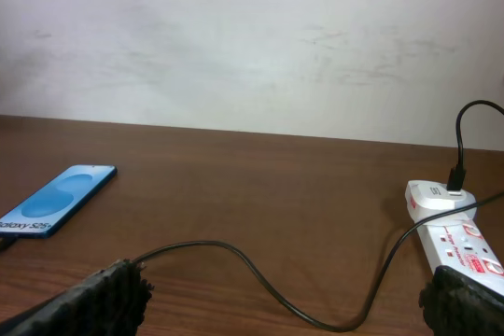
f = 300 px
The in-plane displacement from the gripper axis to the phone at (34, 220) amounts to 302 millimetres left and 134 millimetres down.
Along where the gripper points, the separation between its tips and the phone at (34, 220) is 223 millimetres.
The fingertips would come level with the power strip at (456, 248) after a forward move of 182 millimetres.
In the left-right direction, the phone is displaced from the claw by 302 millimetres left.
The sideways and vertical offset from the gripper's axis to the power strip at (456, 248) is 177 millimetres right and 139 millimetres down.
